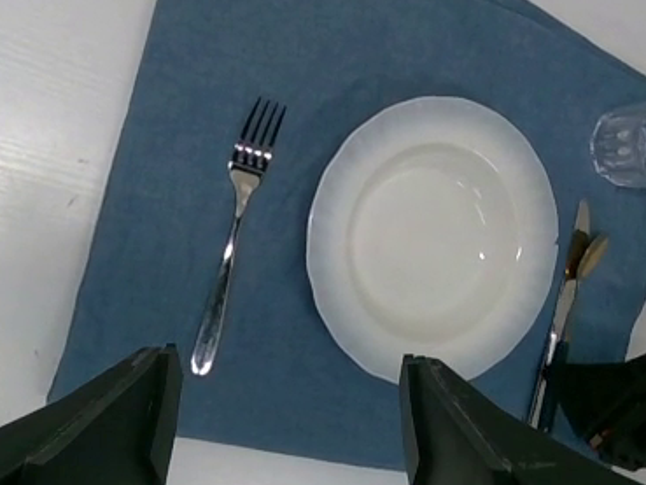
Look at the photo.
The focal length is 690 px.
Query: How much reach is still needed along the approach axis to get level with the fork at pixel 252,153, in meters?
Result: Around 0.287 meters.
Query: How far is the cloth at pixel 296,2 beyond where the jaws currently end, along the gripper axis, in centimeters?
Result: Around 36.5 centimeters.
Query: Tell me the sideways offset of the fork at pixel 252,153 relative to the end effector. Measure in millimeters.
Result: 38 millimeters left.
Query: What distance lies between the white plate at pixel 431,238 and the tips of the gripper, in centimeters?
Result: Around 39.0 centimeters.
